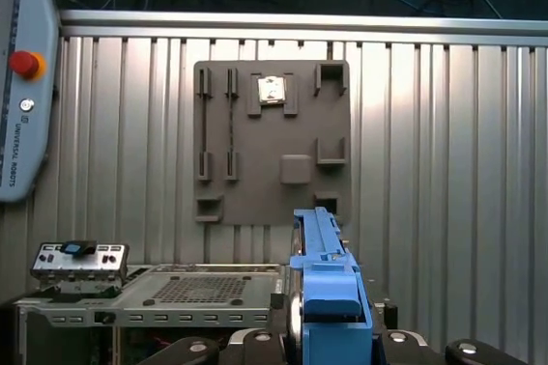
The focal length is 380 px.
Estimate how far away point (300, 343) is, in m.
0.11
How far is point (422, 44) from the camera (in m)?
0.52
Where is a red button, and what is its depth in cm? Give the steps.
Pixel: (24, 63)
Edges: (17, 74), (31, 53)
Size in pixels = √((31 - 17)² + (74 - 53)²) = 25 px
Real size ≈ 3.1 cm
Distance = focal length · real size / size in pixels = 380 · 3.1 / 25 = 47.1 cm
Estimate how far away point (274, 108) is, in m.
0.51
